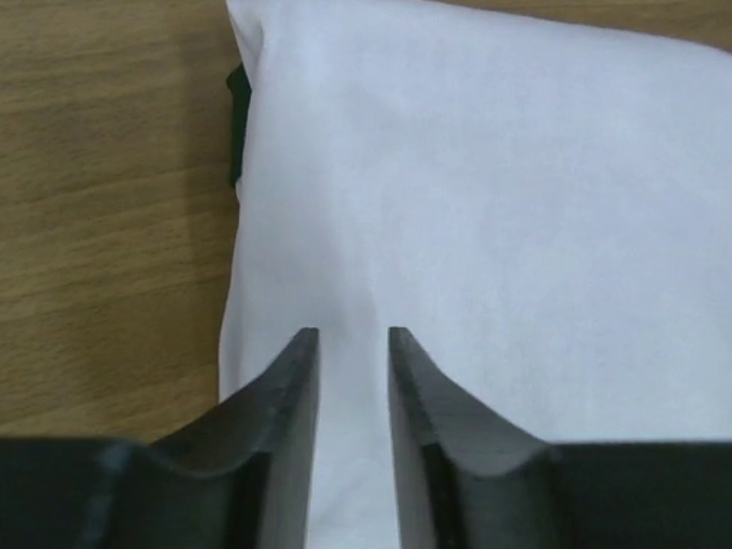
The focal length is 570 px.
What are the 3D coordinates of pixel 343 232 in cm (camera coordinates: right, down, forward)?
(-0.7, -1.3, 17.4)

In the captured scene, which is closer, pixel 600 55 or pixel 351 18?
pixel 351 18

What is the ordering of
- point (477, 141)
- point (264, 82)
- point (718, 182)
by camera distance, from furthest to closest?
point (718, 182) > point (477, 141) > point (264, 82)

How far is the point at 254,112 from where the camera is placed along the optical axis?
0.556ft

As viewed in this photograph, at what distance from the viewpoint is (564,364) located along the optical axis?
7.44 inches

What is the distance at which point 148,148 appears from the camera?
19.3cm

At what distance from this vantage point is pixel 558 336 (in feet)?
0.622

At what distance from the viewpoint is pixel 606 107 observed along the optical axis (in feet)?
0.665

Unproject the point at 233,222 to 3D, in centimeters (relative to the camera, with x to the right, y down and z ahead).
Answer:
(-4.6, -1.8, 20.0)

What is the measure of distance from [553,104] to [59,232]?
17.1 cm

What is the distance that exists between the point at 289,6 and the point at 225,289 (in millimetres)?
94

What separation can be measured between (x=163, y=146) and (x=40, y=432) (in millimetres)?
101

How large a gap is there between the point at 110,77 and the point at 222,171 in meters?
0.048

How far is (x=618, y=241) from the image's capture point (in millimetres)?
201

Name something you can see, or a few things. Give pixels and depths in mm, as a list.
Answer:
- white cloth (515, 212): 193 mm

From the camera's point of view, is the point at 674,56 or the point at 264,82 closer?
the point at 264,82

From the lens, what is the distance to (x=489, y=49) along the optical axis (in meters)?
0.195

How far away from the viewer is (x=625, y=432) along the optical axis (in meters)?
0.191
